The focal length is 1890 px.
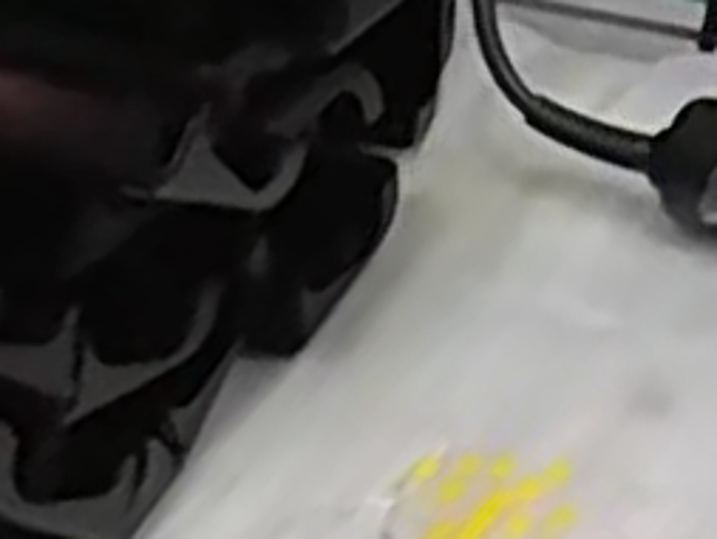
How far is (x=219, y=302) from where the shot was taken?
49.3 cm

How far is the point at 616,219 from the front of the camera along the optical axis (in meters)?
0.538

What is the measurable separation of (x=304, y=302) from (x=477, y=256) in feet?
0.185

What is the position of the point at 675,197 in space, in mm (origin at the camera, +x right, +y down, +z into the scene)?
(88, -20, 518)

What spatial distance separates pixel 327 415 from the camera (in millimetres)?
500

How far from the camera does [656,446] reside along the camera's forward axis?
1.537ft

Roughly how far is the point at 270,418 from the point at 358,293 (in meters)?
0.052

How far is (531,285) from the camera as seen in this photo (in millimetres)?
524

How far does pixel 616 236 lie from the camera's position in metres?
0.532

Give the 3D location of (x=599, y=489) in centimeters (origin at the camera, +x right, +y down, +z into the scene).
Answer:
(5.9, 5.4, 45.9)

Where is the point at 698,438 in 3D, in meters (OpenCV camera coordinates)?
(0.085, 0.042, 0.469)

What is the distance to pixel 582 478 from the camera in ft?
1.517

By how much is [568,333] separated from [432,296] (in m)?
0.045

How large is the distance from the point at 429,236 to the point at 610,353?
0.259ft

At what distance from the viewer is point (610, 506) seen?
1.492ft

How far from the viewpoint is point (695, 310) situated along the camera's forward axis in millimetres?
503
